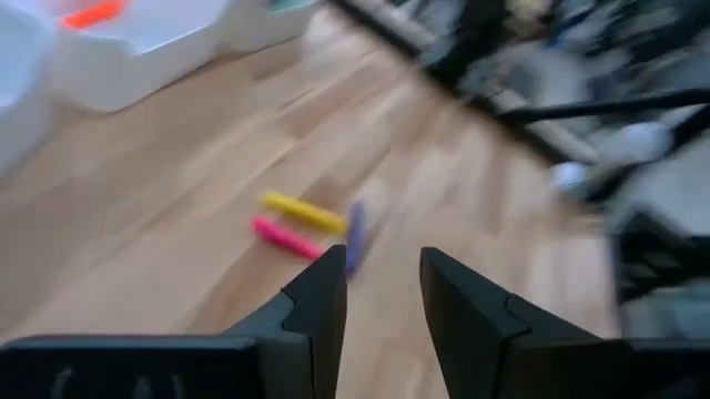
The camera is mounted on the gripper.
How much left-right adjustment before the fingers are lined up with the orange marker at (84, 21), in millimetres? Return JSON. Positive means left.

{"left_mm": 291}

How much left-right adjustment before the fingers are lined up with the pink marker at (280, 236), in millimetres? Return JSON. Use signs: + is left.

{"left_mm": 77}

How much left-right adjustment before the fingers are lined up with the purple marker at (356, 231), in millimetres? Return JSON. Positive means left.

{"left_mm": 12}

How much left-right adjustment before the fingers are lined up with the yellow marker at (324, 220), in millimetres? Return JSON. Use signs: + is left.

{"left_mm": 42}

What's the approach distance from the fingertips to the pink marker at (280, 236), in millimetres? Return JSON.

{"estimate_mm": 183}

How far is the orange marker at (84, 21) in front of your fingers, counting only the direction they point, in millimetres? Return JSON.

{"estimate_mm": 308}

